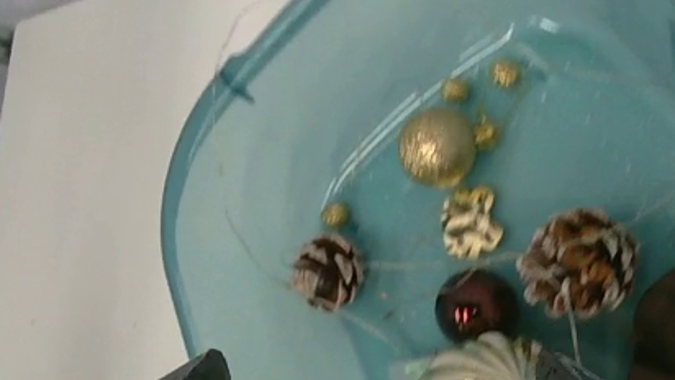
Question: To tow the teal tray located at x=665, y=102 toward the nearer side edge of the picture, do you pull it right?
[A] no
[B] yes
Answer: B

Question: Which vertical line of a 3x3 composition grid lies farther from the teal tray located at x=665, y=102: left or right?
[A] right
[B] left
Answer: B

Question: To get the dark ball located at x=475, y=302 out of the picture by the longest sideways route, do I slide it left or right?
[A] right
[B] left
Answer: B

